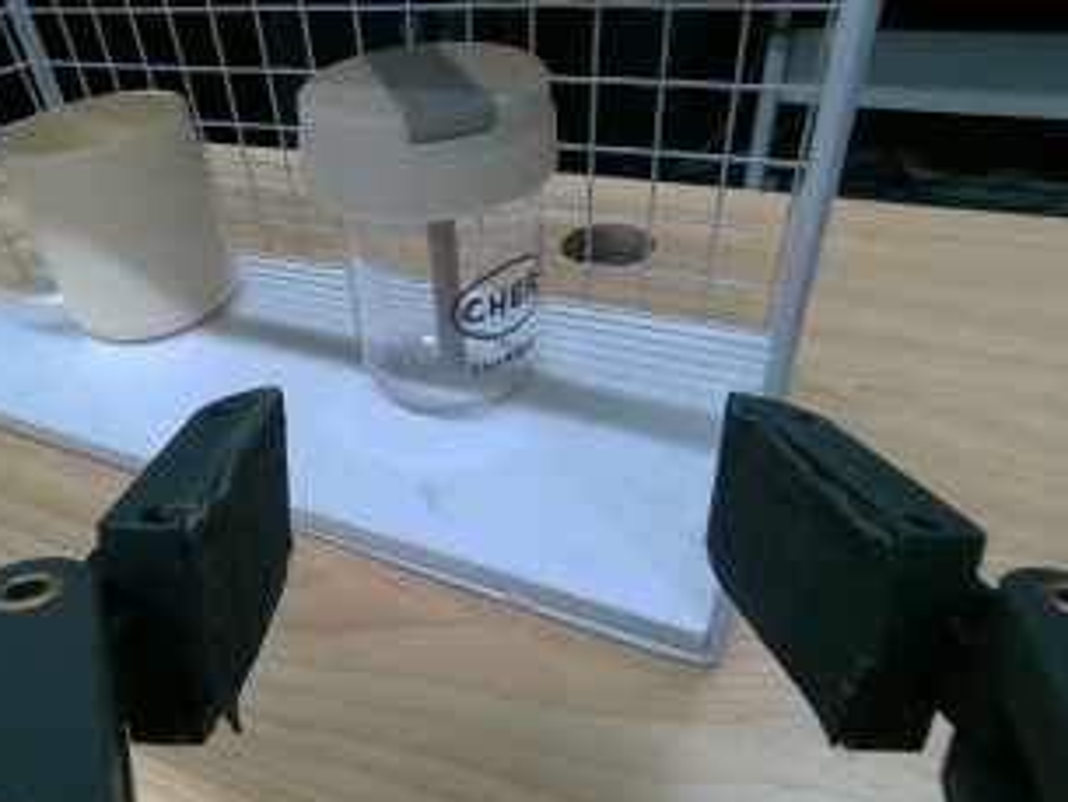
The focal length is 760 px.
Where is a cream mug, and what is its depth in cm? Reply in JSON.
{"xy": [110, 183], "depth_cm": 30.4}
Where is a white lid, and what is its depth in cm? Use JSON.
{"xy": [397, 96], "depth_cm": 22.2}
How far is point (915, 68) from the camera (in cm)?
164.1
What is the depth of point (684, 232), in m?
0.410
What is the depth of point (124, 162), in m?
0.303
